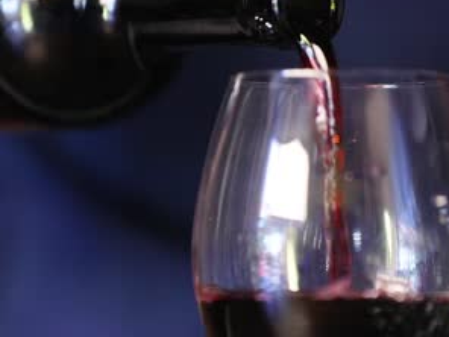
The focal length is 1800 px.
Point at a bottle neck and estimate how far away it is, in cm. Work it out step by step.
Pixel: (234, 3)
Edges: (120, 6), (342, 0)
Span in the image = √((342 − 120)² + (6 − 0)²) = 222 px
Actual span ≈ 7.0 cm
Depth = focal length × actual span / span in the image = 1800 × 7.0 / 222 = 56.8 cm
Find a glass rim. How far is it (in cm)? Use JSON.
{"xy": [351, 76], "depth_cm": 53.6}
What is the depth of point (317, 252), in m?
0.521
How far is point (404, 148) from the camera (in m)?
0.531
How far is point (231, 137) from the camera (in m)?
0.539
